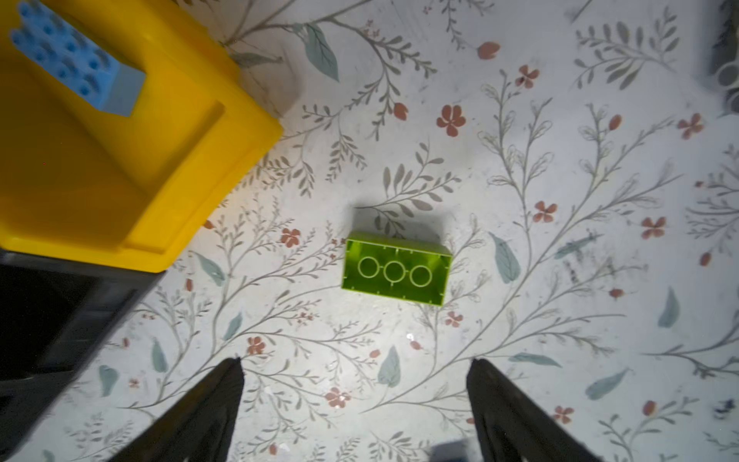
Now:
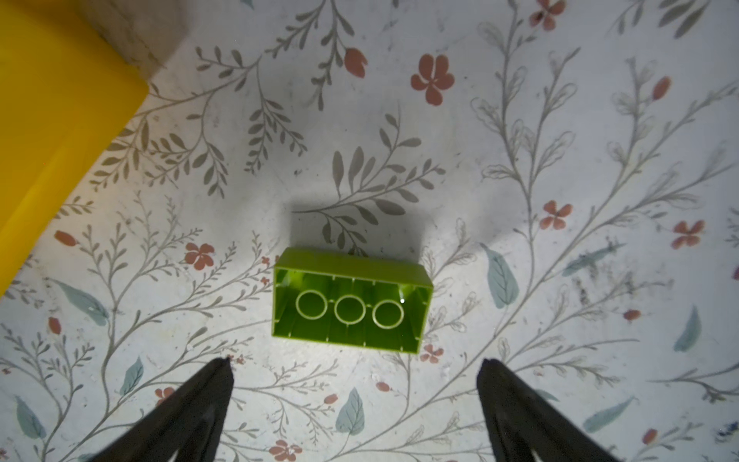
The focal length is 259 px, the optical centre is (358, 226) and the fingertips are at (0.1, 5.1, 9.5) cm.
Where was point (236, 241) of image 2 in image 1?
[316, 228]
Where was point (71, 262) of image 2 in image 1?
[207, 240]
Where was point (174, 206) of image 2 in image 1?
[278, 203]
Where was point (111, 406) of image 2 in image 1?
[216, 349]
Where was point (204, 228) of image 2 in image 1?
[295, 218]
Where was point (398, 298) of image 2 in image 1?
[428, 264]
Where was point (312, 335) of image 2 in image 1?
[368, 289]
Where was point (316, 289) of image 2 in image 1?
[371, 256]
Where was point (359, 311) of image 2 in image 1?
[401, 273]
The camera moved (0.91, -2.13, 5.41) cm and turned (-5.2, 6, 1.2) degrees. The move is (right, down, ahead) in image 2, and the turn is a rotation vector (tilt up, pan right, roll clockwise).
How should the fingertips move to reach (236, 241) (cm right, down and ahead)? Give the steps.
Same point in image 1: (316, 228)
Lens distortion: small
Without the rotation = (316, 228) rotated by (5.2, -6, -1.2) degrees = (287, 205)
Shift in x = 287 - 236 = 51 px
Pixels from centre = 287 - 358 = -71 px
Depth = (focal length · move right - pixels from centre · move ahead) / shift = (259 · 0.91 - (-71) · 5.41) / 51 = (235.69 - (-384.11)) / 51 = 619.8 / 51 = 12.2 cm
Right of the camera = (x - centre x) · depth / focal length = (236 - 358) · 12.2 / 259 = -5.7 cm
Down from the camera = (y - centre y) · depth / focal length = (241 - 226) · 12.2 / 259 = 0.7 cm
From the fingertips = (right, down, depth) - fingertips = (-5.7, 0.7, 12.2) - (0.1, 5.1, 9.5) = (-5.8, -4.4, 2.7) cm
Would the fingertips close on that exact spot? no
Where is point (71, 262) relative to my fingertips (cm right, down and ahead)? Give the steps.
Same point in image 1: (207, 240)
Lens distortion: small
Without the rotation = (207, 240) rotated by (5.2, -6, -1.2) degrees = (169, 220)
Shift in x = 169 - 71 = 98 px
Pixels from centre = 169 - 358 = -189 px
Depth = (focal length · move right - pixels from centre · move ahead) / shift = (259 · 0.91 - (-189) · 5.41) / 98 = (235.69 - (-1022.49)) / 98 = 1258.18 / 98 = 12.8 cm
Right of the camera = (x - centre x) · depth / focal length = (71 - 358) · 12.8 / 259 = -14.2 cm
Down from the camera = (y - centre y) · depth / focal length = (262 - 226) · 12.8 / 259 = 1.8 cm
From the fingertips = (right, down, depth) - fingertips = (-14.2, 1.8, 12.8) - (0.1, 5.1, 9.5) = (-14.3, -3.3, 3.3) cm
Would the fingertips close on that exact spot? no
